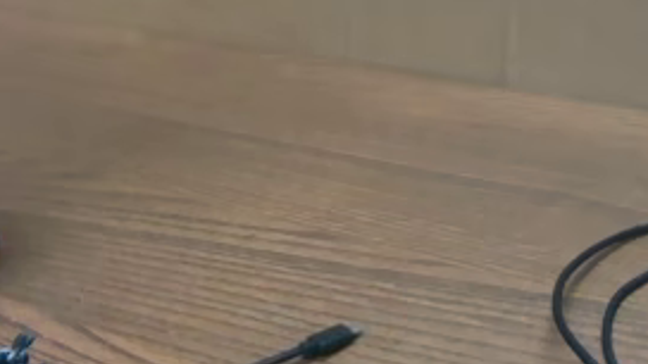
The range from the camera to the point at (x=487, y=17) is 24.7in.
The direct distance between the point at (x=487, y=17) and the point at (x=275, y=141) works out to 8.2in.
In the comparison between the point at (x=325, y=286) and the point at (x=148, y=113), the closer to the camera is the point at (x=325, y=286).
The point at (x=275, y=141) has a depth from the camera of 22.6in.
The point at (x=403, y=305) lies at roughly 15.9in from the camera.
